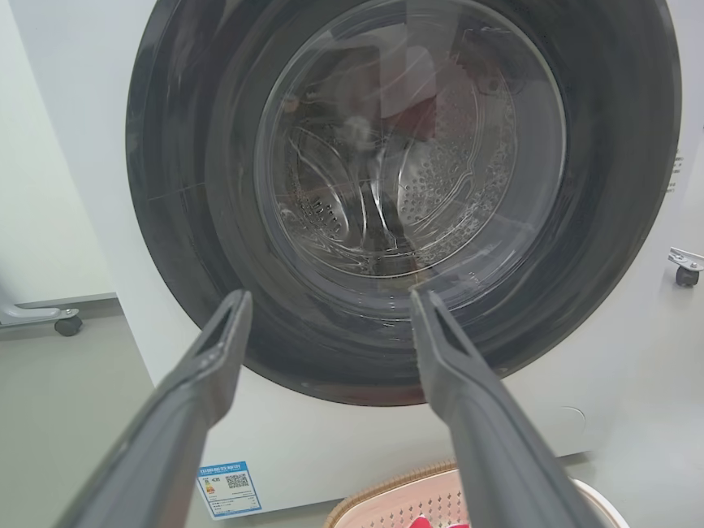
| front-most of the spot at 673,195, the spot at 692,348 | The spot at 673,195 |
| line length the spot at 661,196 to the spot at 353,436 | 44 centimeters |
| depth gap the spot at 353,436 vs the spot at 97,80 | 20 centimeters |
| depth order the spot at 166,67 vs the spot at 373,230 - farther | The spot at 373,230 |
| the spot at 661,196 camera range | 41 centimeters |
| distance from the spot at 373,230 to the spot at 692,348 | 90 centimeters |
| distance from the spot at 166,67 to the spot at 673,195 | 50 centimeters |
